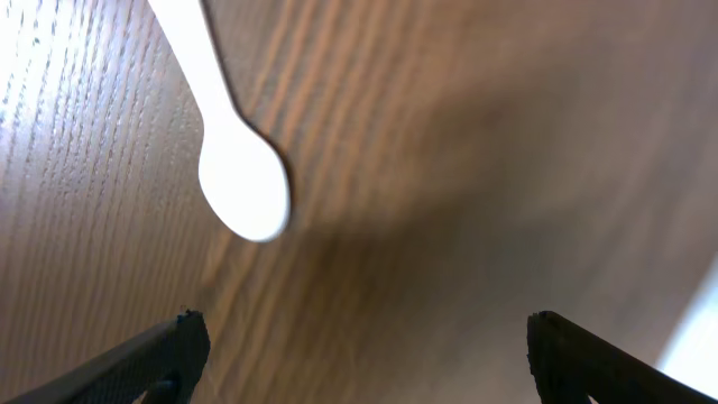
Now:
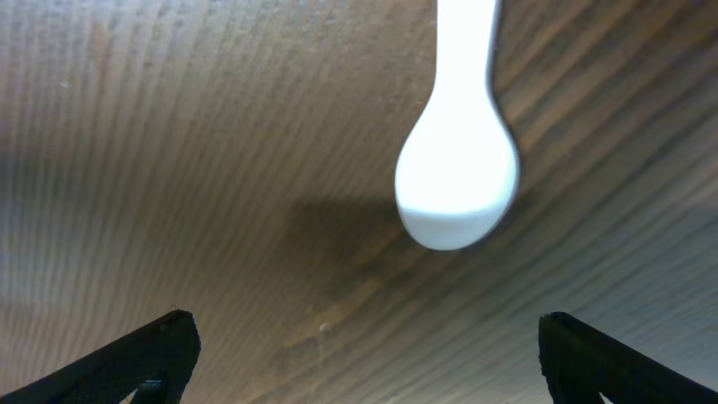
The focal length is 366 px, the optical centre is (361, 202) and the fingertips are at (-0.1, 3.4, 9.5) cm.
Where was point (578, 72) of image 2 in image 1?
[290, 94]
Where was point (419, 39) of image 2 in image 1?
[184, 100]
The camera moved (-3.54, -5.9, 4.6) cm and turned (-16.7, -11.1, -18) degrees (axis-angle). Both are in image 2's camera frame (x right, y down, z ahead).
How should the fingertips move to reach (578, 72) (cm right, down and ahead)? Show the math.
Match in image 1: (290, 94)
Lens distortion: small
Corrected for the turn = (290, 94) rotated by (16.7, 11.1, 18) degrees = (416, -42)
Disparity in x = 416 - 578 = -162 px
Pixels from centre = 416 - 361 = 55 px
Depth = (focal length * move right - pixels from centre * move ahead) / disparity = (366 * (-3.54) - 55 * 4.6) / (-162) = (-1295.64 - 253) / (-162) = -1548.64 / (-162) = 9.6 cm
Right of the camera = (x - centre x) * depth / focal length = (578 - 361) * 9.6 / 366 = 5.7 cm
Down from the camera = (y - centre y) * depth / focal length = (72 - 202) * 9.6 / 366 = -3.4 cm
Offset = (right, down, depth) - fingertips = (5.7, -3.4, 9.6) - (-0.1, 3.4, 9.5) = (5.8, -6.8, 0.1) cm
If I closed now, would that point be between the fingertips? no
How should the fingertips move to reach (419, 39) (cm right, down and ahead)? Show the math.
Match in image 1: (184, 100)
Lens distortion: small
Corrected for the turn = (184, 100) rotated by (16.7, 11.1, 18) degrees = (304, -62)
Disparity in x = 304 - 419 = -115 px
Pixels from centre = 304 - 361 = -57 px
Depth = (focal length * move right - pixels from centre * move ahead) / disparity = (366 * (-3.54) - (-57) * 4.6) / (-115) = (-1295.64 - (-262.2)) / (-115) = -1033.44 / (-115) = 9.0 cm
Right of the camera = (x - centre x) * depth / focal length = (419 - 361) * 9.0 / 366 = 1.4 cm
Down from the camera = (y - centre y) * depth / focal length = (39 - 202) * 9.0 / 366 = -4.0 cm
Offset = (right, down, depth) - fingertips = (1.4, -4.0, 9.0) - (-0.1, 3.4, 9.5) = (1.5, -7.4, -0.5) cm
If I closed now, would that point be between the fingertips? no
